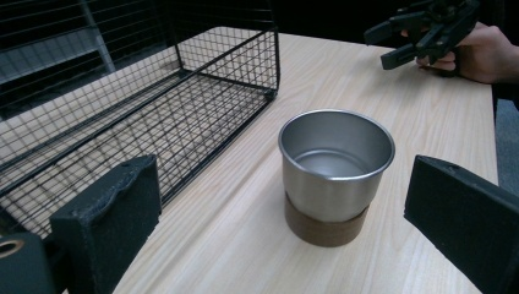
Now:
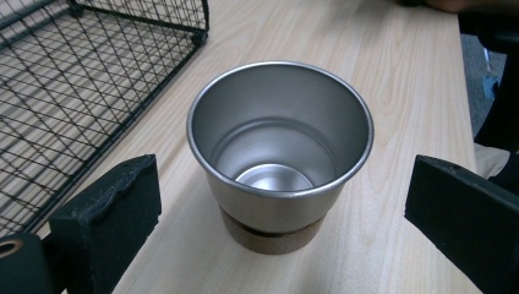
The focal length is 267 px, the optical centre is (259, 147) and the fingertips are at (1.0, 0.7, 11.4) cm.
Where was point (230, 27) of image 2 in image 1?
[294, 88]
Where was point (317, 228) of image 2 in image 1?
[358, 229]
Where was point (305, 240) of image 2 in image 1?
[348, 237]
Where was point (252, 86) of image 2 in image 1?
[315, 124]
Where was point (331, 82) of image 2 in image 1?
[369, 124]
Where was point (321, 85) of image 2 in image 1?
[362, 126]
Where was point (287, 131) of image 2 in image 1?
[337, 158]
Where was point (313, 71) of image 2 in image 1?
[358, 117]
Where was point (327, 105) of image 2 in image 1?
[366, 140]
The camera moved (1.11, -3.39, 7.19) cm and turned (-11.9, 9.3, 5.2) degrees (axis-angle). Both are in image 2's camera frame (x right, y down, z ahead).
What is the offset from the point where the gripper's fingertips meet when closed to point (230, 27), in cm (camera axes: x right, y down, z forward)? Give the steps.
In image 1: (294, 88)
Lens distortion: small
Without the rotation = (294, 88) rotated by (11.9, -9.3, -5.2) degrees = (243, 26)
Shift in x = 243 − 230 = 13 px
Pixels from centre = 243 − 259 = -16 px
Depth = (focal length × move right − pixels from centre × move ahead) ÷ shift = (267 × 1.11 − (-16) × 7.19) ÷ 13 = (296.37 − (-115.04)) ÷ 13 = 411.41 ÷ 13 = 31.6 cm
Right of the camera = (x − centre x) × depth ÷ focal length = (230 − 259) × 31.6 ÷ 267 = -3.4 cm
Down from the camera = (y − centre y) × depth ÷ focal length = (27 − 147) × 31.6 ÷ 267 = -14.2 cm
Offset = (right, down, depth) − fingertips = (-3.4, -14.2, 31.6) − (1.0, 0.7, 11.4) = (-4.4, -14.9, 20.2) cm
Between the fingers? no
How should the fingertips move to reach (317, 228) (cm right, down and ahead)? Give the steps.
In image 1: (358, 229)
Lens distortion: small
Without the rotation = (358, 229) rotated by (11.9, -9.3, -5.2) degrees = (312, 162)
Shift in y = 162 − 228 = -66 px
Pixels from centre = 162 − 147 = 15 px
Depth = (focal length × move down − pixels from centre × move ahead) ÷ shift = (267 × (-3.39) − 15 × 7.19) ÷ (-66) = (-905.13 − 107.85) ÷ (-66) = -1012.98 ÷ (-66) = 15.3 cm
Right of the camera = (x − centre x) × depth ÷ focal length = (317 − 259) × 15.3 ÷ 267 = 3.3 cm
Down from the camera = (y − centre y) × depth ÷ focal length = (228 − 147) × 15.3 ÷ 267 = 4.6 cm
Offset = (right, down, depth) − fingertips = (3.3, 4.6, 15.3) − (1.0, 0.7, 11.4) = (2.3, 3.9, 3.9) cm
Between the fingers? no
